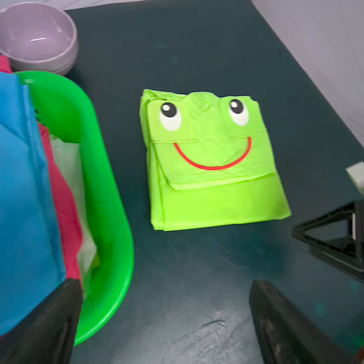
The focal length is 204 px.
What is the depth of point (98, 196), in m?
0.211
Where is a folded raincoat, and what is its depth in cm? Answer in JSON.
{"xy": [212, 163], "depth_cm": 32.4}
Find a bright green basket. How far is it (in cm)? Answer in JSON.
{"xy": [105, 195], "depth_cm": 20.6}
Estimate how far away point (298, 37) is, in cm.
52.1
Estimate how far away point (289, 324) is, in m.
0.068
